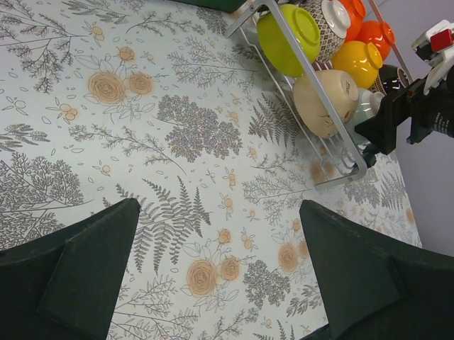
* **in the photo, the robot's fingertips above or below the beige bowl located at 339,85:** below
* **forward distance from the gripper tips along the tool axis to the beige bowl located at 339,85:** 274 millimeters
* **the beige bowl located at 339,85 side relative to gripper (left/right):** right
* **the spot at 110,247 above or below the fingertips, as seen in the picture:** below
